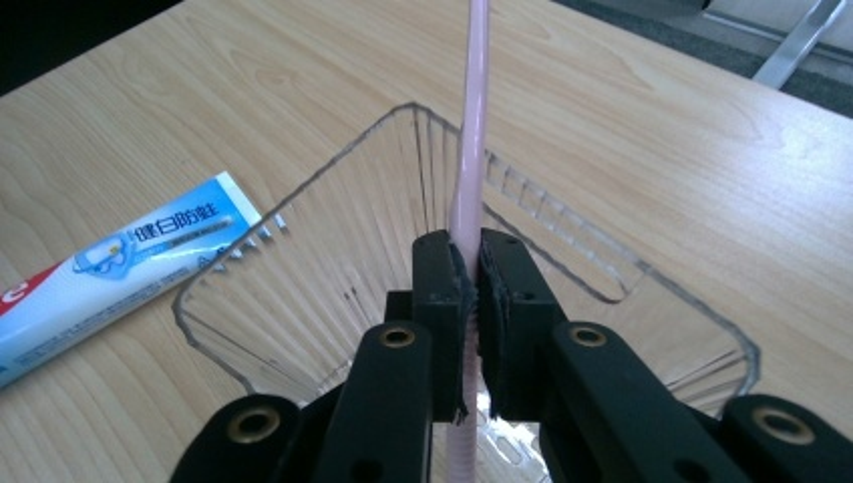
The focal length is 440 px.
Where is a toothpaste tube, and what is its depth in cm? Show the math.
Location: (93, 286)
Edges: (96, 244), (134, 308)
Size in the image = √((134 - 96)² + (308 - 244)²) = 74 px
Physical size ≈ 3.9 cm
Depth = focal length × physical size / size in the image = 440 × 3.9 / 74 = 23.2 cm
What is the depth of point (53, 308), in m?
0.209
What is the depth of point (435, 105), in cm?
29.8
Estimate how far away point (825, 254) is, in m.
0.220
